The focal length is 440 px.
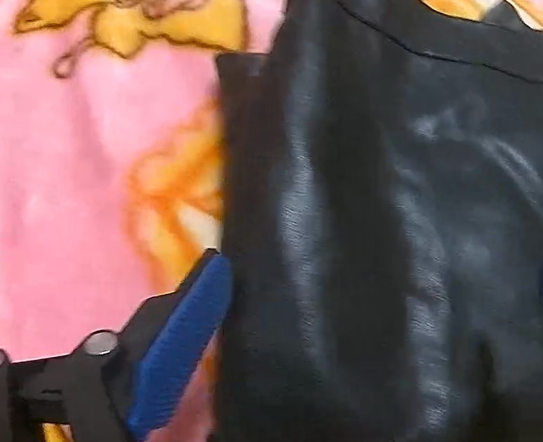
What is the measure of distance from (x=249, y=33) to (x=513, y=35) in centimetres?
16.6

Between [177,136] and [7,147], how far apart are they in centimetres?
10.2

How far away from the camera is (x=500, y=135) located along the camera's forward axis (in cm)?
17.6

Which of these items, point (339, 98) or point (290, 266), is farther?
point (339, 98)

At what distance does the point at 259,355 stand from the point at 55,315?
9.9 cm

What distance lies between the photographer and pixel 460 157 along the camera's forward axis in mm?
168

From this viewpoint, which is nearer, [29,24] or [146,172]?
[146,172]

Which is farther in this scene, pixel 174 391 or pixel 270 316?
pixel 270 316

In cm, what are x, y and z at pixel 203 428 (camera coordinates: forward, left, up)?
(14.9, 2.9, -7.7)

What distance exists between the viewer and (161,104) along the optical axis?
228 millimetres

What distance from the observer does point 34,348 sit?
0.515 ft

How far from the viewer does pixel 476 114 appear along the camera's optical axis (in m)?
0.180

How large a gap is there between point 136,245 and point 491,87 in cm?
18.4

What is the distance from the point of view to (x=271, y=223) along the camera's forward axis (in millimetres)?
139

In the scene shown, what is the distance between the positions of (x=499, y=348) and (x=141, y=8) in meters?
0.291

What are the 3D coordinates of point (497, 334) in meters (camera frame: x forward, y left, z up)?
(0.131, -0.074, -0.042)

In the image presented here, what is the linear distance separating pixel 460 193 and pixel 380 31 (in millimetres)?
85

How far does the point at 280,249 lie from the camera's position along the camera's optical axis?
13.5 centimetres

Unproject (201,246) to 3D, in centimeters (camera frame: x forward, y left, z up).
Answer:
(18.9, 3.1, -1.1)

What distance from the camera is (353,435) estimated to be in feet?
0.372

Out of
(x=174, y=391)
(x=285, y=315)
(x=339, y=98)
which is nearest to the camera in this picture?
(x=174, y=391)

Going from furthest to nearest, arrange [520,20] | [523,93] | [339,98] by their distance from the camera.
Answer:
[520,20] > [523,93] > [339,98]

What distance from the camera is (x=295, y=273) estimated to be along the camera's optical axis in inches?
5.16
